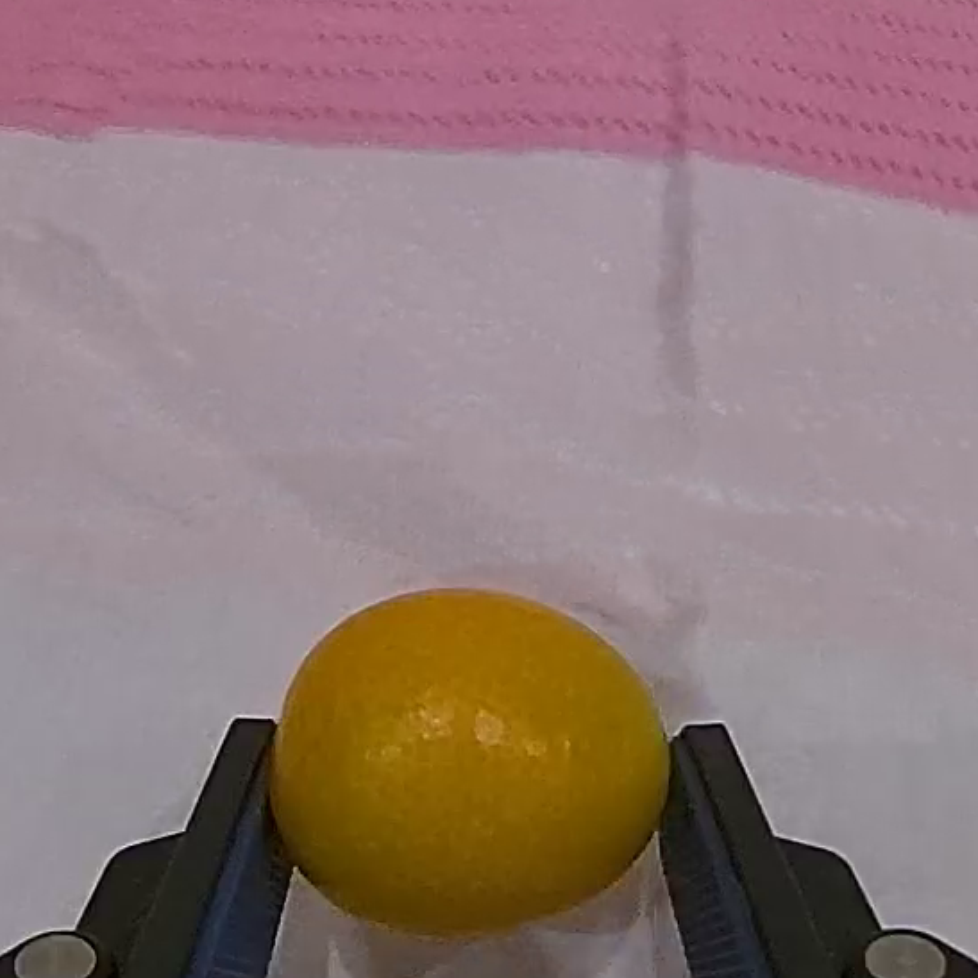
Query: narrower than 0.09 metres, the orange?
Result: Yes.
